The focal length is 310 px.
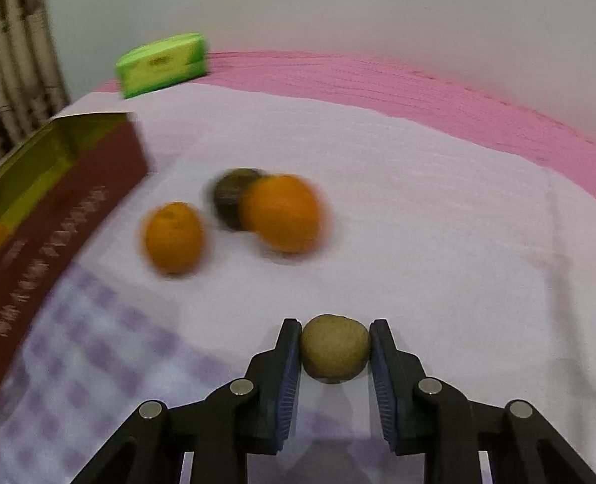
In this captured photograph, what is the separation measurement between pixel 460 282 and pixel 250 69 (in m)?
0.379

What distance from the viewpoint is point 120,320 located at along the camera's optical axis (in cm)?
13.5

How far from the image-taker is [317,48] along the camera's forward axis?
0.384 meters

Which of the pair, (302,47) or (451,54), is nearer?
(451,54)

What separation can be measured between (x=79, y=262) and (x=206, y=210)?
0.095 m

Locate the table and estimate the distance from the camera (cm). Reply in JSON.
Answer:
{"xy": [510, 260], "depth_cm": 14.2}

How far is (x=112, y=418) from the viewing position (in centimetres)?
10.1

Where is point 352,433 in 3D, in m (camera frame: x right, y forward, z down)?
(0.019, 0.098, 0.072)

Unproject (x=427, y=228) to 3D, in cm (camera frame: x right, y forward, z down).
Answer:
(7.3, 16.2, -0.8)

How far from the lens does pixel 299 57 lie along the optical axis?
0.385 m

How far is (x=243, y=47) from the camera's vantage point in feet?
1.424

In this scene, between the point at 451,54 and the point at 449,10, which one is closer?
the point at 449,10

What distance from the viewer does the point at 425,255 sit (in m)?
0.150

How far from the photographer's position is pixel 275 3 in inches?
14.05

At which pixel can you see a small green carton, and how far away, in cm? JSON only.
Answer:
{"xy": [161, 62], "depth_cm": 33.5}

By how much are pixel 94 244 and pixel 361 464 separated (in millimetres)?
196

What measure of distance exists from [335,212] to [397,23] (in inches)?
12.31

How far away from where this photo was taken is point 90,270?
0.518ft

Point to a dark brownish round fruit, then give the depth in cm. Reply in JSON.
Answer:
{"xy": [235, 197], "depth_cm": 15.8}

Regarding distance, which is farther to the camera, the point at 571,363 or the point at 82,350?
the point at 82,350
